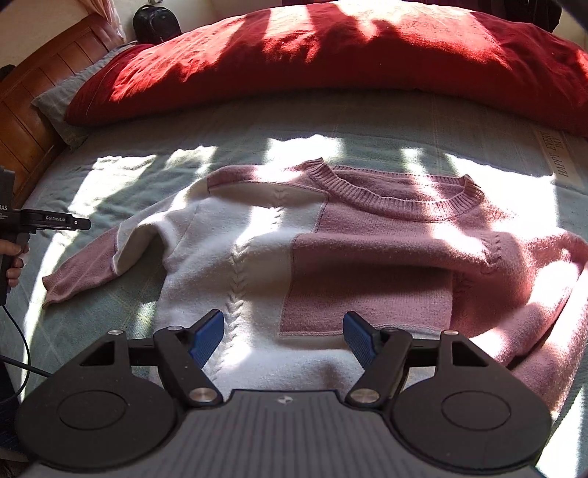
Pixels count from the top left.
Taking depth into account, pixel (392, 146) and pixel (393, 133) are 33 mm apart.
Pixel (153, 160) sits 518 mm from the camera.
The difference in camera distance, pixel (307, 44) minus pixel (470, 435), is 375 mm.
From where the picture was taken, pixel (392, 146) is about 347 mm away.
Between pixel (393, 133) and pixel (319, 275), the one lying at greater depth is pixel (393, 133).
Judging by eye, pixel (365, 130) is 380 mm from the camera.
Measured point to point, pixel (153, 160) and pixel (365, 130) are 430 mm apart.
